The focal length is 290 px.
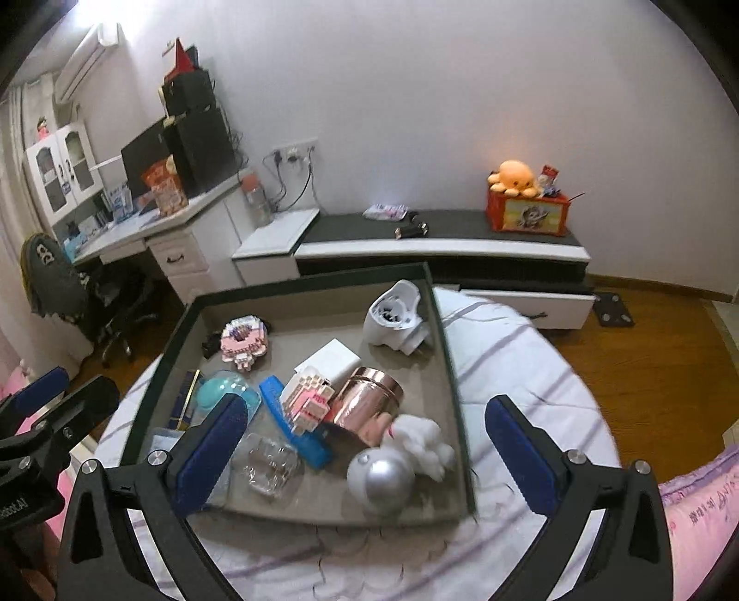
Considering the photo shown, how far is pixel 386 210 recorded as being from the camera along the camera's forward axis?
1.21 m

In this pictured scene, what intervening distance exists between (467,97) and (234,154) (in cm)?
107.9

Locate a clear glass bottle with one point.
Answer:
[273,465]

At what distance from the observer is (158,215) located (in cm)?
100.1

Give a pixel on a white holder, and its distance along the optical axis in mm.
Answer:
[395,315], 260 mm

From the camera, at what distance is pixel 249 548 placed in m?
0.15

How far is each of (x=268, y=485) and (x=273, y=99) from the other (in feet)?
4.52

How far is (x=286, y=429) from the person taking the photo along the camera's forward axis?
0.21 metres

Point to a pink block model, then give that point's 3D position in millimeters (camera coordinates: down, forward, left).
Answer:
(243, 345), at (28, 274, 124)

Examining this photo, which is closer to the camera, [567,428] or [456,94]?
[567,428]

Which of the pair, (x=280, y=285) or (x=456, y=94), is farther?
(x=456, y=94)

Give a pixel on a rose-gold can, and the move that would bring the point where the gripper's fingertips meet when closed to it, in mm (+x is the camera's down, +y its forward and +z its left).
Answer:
(367, 402), offset (24, 67, -2)

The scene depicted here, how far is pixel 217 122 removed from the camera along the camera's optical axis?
937 millimetres

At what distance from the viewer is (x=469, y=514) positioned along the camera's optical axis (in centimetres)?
11.8

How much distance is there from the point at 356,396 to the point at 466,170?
119.3cm

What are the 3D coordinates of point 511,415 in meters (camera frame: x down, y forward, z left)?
(0.035, 0.088, -0.053)

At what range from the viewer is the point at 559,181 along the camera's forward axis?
964 millimetres

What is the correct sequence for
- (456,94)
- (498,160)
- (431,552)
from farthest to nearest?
(498,160)
(456,94)
(431,552)

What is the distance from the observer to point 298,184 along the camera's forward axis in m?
1.25

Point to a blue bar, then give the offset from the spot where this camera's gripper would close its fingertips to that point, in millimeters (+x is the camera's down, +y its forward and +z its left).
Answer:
(309, 449), offset (64, 69, 43)

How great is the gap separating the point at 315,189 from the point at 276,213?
263mm

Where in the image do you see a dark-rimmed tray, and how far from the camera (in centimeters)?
[444, 333], 21.5 centimeters

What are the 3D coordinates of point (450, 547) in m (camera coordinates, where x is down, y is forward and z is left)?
(0.157, 0.140, -0.059)
